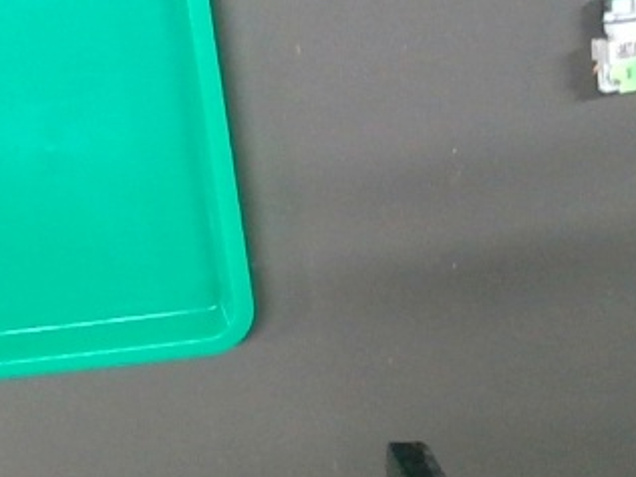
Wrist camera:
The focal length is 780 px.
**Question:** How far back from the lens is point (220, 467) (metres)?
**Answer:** roughly 0.641 m

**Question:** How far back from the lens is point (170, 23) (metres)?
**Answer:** roughly 0.524 m

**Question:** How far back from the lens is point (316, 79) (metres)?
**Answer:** roughly 0.546 m

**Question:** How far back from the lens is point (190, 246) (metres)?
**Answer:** roughly 0.577 m

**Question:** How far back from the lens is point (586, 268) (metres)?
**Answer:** roughly 0.607 m

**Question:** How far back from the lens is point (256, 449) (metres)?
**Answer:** roughly 0.638 m

